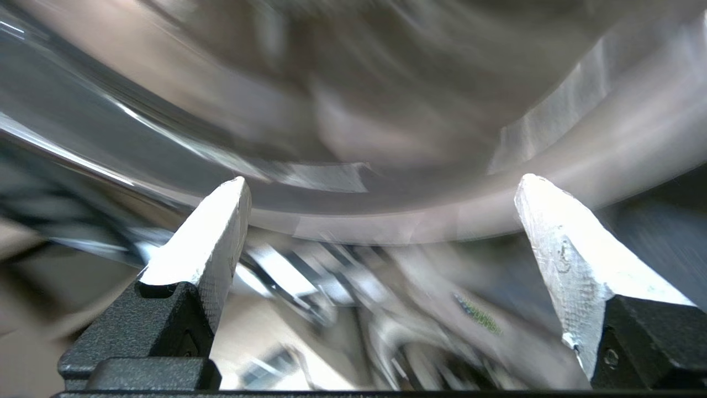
Depth of the spot at pixel column 607, row 194 from the viewer? Report lengths in cm. Roughly is fine.
roughly 32 cm
What is the distance between the spot at pixel column 646, row 195 and the spot at pixel column 64, row 306, measured point to point? Report lengths in cm. Roughly is fine.
roughly 168 cm
Need to know if the spot at pixel column 64, row 306 is further from the camera than the spot at pixel column 396, row 105. (Y/N)
Y
I want to know how far the spot at pixel column 646, row 195 is from the camera. Report lengths in cm. Roughly is fine.
roughly 30 cm
Please tell me the depth of the spot at pixel column 310, row 340 as seen from the camera. Report lengths in cm. Roughly is fine.
roughly 152 cm
If you stretched a string from the spot at pixel column 607, row 194 straight to the spot at pixel column 360, row 322, how long would it be? Report lengths in cm. Roughly is fine.
roughly 81 cm
Compare the spot at pixel column 439, row 111 with the spot at pixel column 360, row 322: which one is closer to the camera?
the spot at pixel column 439, row 111
